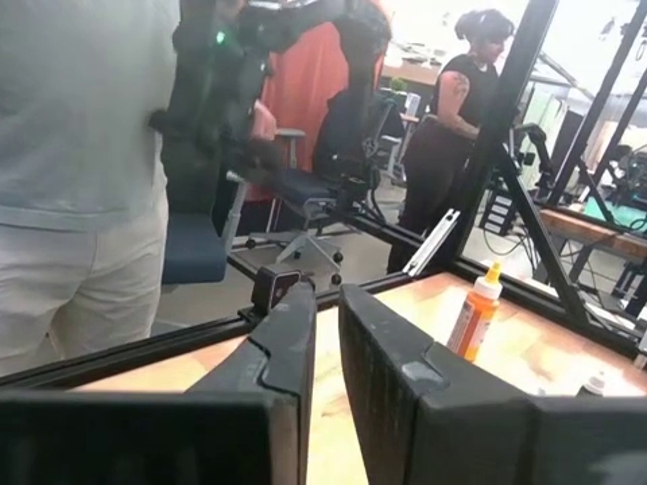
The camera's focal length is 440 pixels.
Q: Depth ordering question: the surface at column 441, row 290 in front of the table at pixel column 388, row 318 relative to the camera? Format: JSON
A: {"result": false}
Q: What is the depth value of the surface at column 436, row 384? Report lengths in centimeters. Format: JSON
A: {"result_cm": 6.4}
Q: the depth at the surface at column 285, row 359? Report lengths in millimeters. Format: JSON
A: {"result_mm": 68}
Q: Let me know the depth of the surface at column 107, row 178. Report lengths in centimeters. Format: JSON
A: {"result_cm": 46.3}
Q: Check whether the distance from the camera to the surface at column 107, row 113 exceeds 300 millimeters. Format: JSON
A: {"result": true}
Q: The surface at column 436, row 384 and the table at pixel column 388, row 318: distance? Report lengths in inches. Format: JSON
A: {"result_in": 1.0}
